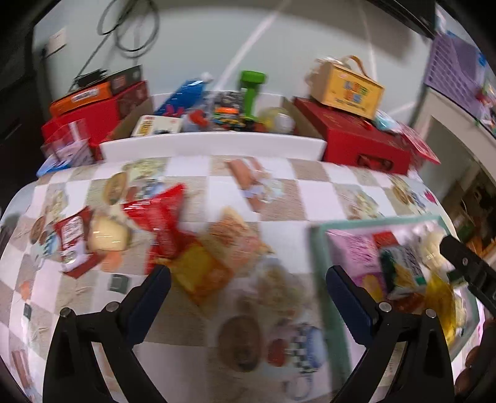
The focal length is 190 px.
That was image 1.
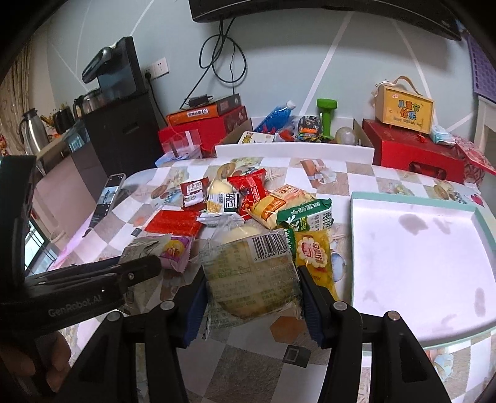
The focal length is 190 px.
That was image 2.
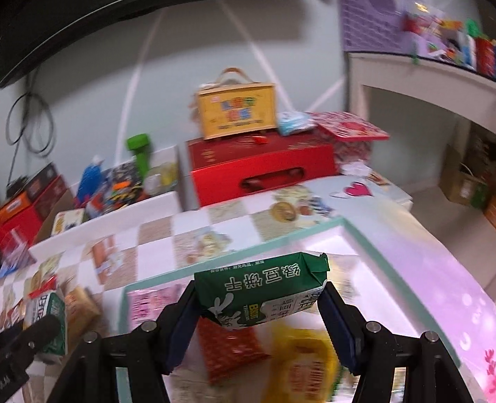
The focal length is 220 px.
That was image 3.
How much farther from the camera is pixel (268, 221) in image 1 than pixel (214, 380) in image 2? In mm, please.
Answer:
89 mm
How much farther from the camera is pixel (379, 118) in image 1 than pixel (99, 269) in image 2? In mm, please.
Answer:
296 mm
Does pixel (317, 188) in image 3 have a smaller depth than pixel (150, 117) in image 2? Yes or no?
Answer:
yes
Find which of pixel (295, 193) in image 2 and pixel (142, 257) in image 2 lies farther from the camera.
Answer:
pixel (295, 193) in image 2
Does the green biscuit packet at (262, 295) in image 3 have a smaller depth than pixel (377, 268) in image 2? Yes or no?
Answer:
yes
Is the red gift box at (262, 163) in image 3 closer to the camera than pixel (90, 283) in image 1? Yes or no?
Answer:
no
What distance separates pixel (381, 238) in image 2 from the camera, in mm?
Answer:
221 mm
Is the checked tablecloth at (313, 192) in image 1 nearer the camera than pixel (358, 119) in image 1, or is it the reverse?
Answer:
the checked tablecloth at (313, 192) in image 1
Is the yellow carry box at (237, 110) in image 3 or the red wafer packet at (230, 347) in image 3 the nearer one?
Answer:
the red wafer packet
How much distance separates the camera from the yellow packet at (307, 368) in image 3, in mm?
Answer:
109 mm
